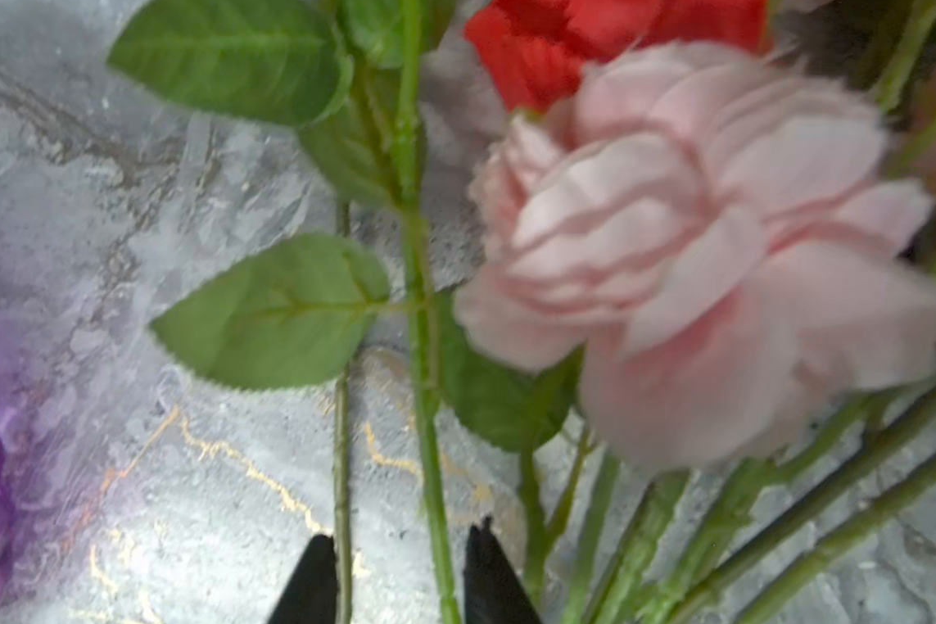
(1) Which word, left or right, makes 'the pink bloom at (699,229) is not to the ___ of the gripper' true from the camera's view?
Solution: left
(2) If you swept your gaze across the photo from one side edge to the other, which edge, left or right, should you start from to reach the pink bloom as late as possible?
Solution: left
